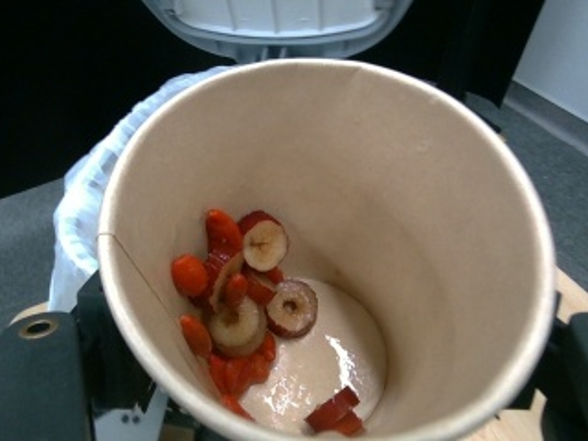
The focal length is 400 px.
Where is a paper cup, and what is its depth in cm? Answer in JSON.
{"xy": [322, 142], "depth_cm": 12.4}
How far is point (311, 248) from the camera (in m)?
0.17
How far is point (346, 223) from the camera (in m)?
0.15
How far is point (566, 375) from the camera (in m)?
0.07
